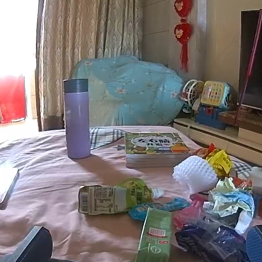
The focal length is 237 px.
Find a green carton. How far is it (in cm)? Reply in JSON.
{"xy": [153, 245], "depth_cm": 22.8}
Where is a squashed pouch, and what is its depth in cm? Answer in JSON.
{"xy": [114, 199], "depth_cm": 36.7}
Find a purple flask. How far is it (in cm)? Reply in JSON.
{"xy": [77, 120], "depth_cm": 54.1}
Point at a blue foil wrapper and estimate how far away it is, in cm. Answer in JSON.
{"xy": [218, 248], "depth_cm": 23.7}
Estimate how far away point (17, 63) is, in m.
2.857
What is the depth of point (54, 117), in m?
2.313
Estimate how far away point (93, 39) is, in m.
2.261
